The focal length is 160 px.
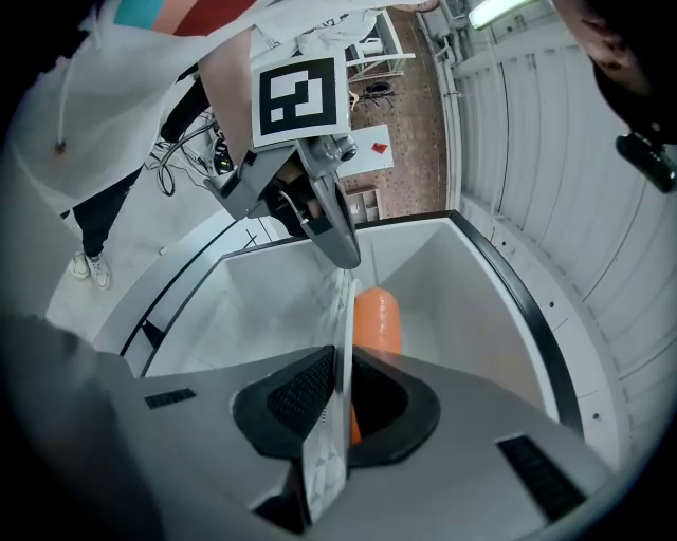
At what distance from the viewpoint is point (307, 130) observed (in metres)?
0.084

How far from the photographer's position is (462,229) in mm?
164

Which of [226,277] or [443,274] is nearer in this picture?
[443,274]

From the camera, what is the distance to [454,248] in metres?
0.174

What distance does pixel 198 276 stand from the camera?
27.2 centimetres

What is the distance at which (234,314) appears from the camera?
283mm

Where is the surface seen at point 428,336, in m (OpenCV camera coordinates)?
(0.166, 0.127, 0.262)

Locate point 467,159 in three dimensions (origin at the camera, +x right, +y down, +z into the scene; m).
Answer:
(2.053, -1.775, 1.864)

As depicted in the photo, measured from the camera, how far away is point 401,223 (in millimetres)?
204

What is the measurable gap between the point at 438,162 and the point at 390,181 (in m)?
0.860

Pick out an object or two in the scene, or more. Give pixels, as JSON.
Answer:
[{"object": "sausage", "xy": [376, 318]}, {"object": "plate", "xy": [341, 318]}]

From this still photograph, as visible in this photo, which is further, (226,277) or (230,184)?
(226,277)

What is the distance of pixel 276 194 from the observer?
0.474ft

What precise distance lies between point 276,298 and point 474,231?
0.321 metres

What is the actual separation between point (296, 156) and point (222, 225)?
36.1cm

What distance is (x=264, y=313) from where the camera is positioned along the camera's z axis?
0.311 meters

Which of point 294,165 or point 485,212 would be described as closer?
point 294,165

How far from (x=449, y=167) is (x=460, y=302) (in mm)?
2869
